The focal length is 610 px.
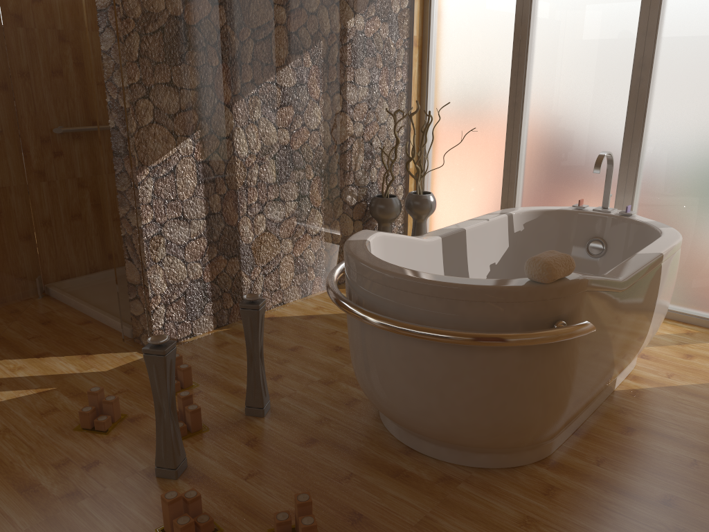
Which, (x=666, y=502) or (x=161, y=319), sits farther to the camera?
(x=161, y=319)

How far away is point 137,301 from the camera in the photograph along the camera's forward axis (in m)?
2.83

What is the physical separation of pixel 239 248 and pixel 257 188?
0.32m

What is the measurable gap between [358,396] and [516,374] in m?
0.87

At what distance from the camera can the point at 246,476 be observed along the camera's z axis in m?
2.01

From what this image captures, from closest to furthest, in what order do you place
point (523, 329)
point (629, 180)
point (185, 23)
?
point (523, 329), point (185, 23), point (629, 180)

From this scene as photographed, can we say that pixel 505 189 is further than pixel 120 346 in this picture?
Yes

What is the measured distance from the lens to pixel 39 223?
11.7 feet

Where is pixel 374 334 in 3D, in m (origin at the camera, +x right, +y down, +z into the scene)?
(0.06, 0.22, 1.95)

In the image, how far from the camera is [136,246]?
2718mm

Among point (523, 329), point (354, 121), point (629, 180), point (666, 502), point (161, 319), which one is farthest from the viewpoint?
point (354, 121)

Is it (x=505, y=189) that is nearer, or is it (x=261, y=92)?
(x=261, y=92)

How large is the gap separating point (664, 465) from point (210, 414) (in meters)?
1.63

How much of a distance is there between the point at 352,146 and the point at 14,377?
2.12 metres

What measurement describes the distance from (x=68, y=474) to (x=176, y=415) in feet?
1.36

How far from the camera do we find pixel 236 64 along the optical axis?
290 cm

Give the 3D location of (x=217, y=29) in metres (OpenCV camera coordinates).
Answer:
(-0.62, -1.07, 2.78)

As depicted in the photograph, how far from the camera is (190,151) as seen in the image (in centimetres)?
280

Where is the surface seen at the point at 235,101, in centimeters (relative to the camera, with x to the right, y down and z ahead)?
(-57, -79, 294)

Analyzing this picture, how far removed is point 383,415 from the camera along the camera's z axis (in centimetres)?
230

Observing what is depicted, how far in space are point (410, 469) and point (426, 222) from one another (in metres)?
2.47

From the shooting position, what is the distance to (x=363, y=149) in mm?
3712

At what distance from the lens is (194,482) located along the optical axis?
198 centimetres
